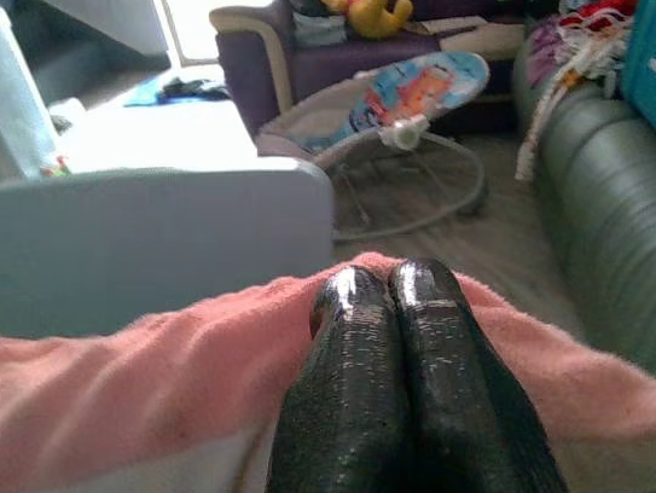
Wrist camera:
**How far does the camera sit from the point at [145, 388]? Report lengths in cm.**
10.8

**How far away does the surface at [265, 409] sit from the point where this was shot? Report lengths in cm.**
9.6

**Would you say the surface at [267, 179] is behind the surface at [13, 463], depth-wise, from the camera's view? (Y/N)**
Y.

**How far into the scene is the surface at [504, 334], counting from the camera? Report lengths in cm.**
10.4

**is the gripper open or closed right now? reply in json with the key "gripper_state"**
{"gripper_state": "closed"}

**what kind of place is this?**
it looks like a lived-in living room in a home.

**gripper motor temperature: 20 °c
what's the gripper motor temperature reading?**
the gripper motor is reading 20 °c.

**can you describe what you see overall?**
the black gripper fingers are in front, over a pink cloth. behind that there's a baby bouncer with a colorful seat on the floor, a purple and cream sofa with a yellow toy on it, and a green sofa on the right with some clothes piled on it. bright light is coming in at the upper left.

